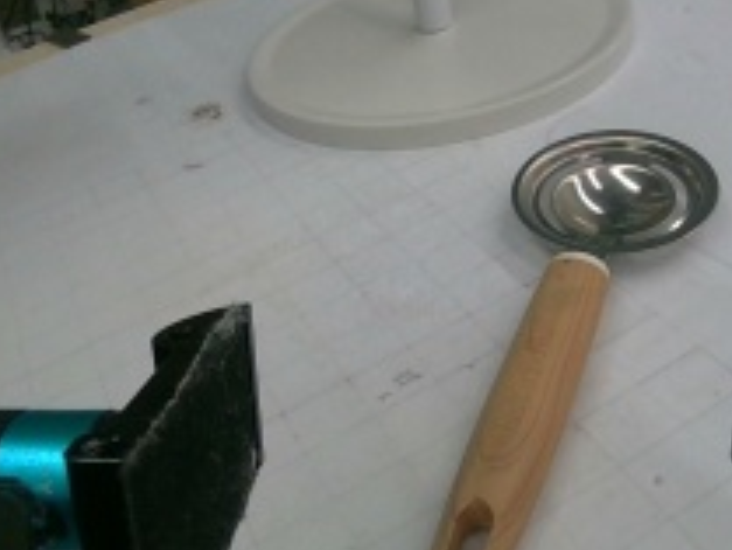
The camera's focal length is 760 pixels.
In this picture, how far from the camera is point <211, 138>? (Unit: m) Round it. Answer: approximately 0.40 m
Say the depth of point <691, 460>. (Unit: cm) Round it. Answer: approximately 19 cm
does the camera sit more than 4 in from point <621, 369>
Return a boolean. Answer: true
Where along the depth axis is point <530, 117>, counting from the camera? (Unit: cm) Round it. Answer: approximately 34 cm
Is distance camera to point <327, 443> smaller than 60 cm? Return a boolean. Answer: true
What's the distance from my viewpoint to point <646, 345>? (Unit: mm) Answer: approximately 228 mm
